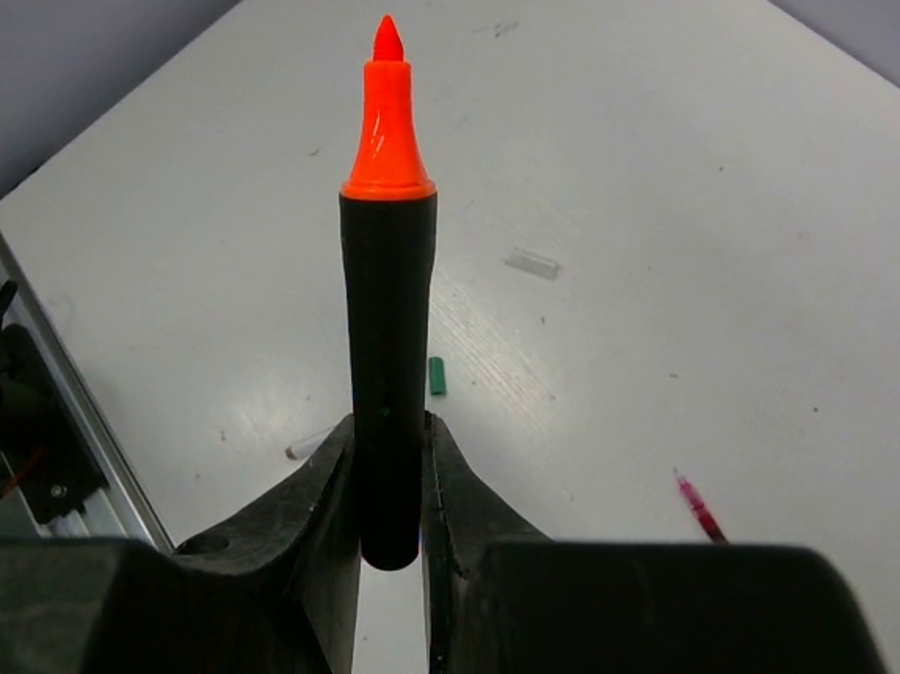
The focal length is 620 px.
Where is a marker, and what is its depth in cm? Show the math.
Pixel: (389, 326)
Edge pixels: (347, 293), (428, 293)
Span in pixels = 428 − 347 = 81 px
Physical span ≈ 1.4 cm
Distance = focal length × physical span ÷ span in pixels = 620 × 1.4 ÷ 81 = 10.7 cm
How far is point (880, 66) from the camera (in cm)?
49.9
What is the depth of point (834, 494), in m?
0.43
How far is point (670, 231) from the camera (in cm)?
50.4
